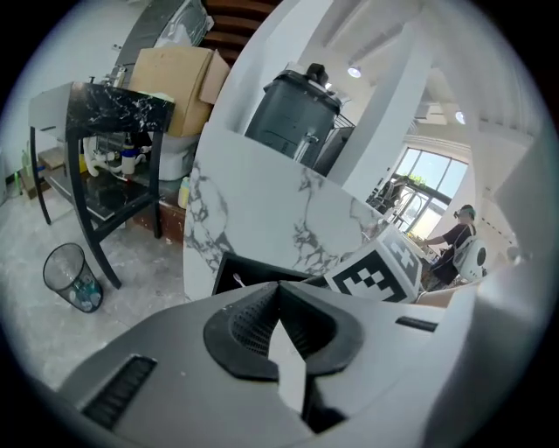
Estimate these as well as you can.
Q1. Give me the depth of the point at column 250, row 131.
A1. approx. 78.5 centimeters

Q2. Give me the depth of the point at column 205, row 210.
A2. approx. 21.4 centimeters

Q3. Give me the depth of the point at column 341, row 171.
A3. approx. 71.9 centimeters

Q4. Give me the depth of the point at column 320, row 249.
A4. approx. 28.1 centimeters

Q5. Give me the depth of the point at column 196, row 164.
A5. approx. 17.4 centimeters

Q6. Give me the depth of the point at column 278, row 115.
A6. approx. 70.8 centimeters

